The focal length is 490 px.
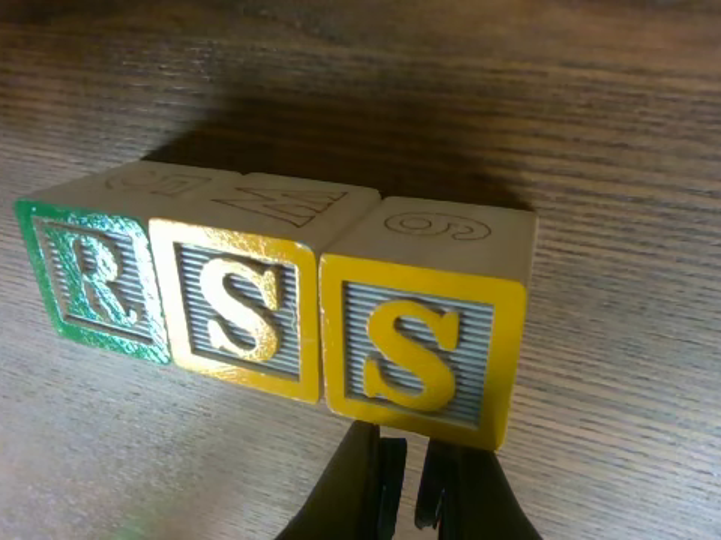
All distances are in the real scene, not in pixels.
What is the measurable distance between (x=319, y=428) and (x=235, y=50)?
9.4cm

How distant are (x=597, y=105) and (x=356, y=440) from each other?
0.224ft

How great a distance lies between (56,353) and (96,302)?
85 millimetres

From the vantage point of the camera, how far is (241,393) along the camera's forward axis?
0.452ft

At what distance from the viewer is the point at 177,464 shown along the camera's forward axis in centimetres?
16.4

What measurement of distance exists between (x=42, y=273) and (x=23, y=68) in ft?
0.18

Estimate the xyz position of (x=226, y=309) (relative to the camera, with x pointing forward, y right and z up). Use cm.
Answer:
(8.4, -2.3, -0.7)

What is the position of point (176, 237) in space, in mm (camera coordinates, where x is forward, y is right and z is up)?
(81, -30, 5)

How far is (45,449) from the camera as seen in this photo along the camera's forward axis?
192mm

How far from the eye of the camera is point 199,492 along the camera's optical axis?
167 millimetres

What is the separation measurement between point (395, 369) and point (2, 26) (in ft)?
0.40

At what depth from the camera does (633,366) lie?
93 mm

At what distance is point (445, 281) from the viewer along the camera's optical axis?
0.219ft

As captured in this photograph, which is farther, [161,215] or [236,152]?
[236,152]

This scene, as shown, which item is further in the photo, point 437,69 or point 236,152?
point 236,152

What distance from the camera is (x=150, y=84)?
4.22 inches

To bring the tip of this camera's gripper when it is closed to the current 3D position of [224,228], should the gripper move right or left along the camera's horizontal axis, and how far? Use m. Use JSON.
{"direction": "left", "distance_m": 0.026}

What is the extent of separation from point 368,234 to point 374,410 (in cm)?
2.9

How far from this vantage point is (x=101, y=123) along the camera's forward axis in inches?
4.59

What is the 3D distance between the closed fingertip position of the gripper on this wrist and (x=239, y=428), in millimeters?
65

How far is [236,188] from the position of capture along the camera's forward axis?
96 mm

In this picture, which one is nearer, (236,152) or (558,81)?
(558,81)

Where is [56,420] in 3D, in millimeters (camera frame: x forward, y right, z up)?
(180, -110, -55)

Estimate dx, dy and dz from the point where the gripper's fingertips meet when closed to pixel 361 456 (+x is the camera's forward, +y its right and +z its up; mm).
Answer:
(-19, -4, 5)

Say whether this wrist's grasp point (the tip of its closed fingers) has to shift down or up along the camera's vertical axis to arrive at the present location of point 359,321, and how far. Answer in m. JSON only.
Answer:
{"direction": "up", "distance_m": 0.027}
